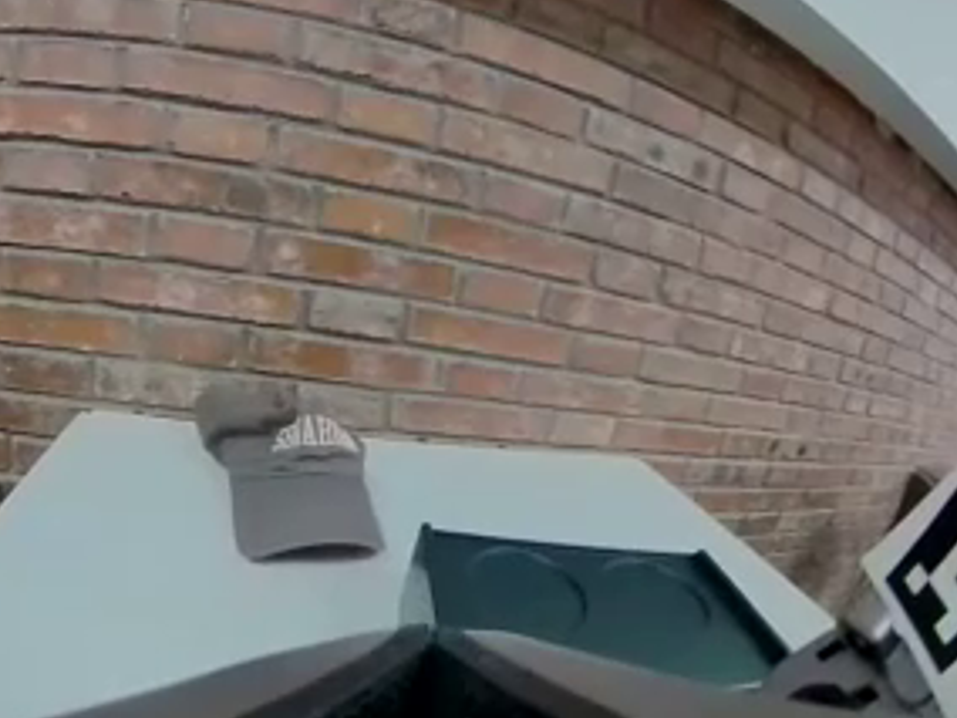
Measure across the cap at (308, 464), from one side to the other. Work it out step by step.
Actual span ~ 12.3 cm
Opposite edges: (231, 481), (362, 453)
Span in the image = sqrt((362 - 231)**2 + (481 - 453)**2) = 134 px
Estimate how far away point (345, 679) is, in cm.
8.5
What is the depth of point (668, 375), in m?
0.76
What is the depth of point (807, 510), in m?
1.01
